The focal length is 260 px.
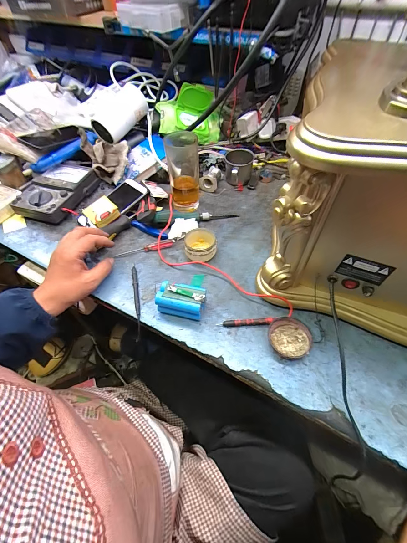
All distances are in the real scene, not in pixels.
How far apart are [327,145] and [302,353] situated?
27.4 centimetres

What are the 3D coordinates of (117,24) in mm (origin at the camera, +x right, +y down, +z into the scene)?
(-181, -520, 546)

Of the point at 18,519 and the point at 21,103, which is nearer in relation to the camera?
the point at 18,519

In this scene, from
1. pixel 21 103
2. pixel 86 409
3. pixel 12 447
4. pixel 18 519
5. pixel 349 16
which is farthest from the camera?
pixel 21 103

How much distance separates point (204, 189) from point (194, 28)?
12.06 inches

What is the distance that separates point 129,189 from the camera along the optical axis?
0.600 meters

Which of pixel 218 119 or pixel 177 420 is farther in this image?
pixel 218 119

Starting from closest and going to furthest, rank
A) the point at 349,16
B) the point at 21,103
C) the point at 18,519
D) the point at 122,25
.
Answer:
the point at 18,519, the point at 122,25, the point at 349,16, the point at 21,103

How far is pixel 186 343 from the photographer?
399mm

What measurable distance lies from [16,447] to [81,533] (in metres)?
0.085

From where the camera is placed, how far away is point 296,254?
36.1cm

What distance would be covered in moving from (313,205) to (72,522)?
0.360m

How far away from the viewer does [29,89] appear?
0.748 metres

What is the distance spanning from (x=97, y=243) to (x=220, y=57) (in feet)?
1.747

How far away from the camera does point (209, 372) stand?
55.9cm

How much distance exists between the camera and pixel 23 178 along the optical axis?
60.9 centimetres

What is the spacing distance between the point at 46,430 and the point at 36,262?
365mm

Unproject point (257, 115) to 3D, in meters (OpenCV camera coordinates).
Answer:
(0.141, -0.409, 0.680)

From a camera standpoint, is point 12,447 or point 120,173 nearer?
point 12,447

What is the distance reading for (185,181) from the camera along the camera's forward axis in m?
0.588

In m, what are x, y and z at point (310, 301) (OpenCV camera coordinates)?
(0.169, 0.048, 0.411)

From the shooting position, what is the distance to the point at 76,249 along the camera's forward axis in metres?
0.418

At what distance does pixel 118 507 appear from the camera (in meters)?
0.244
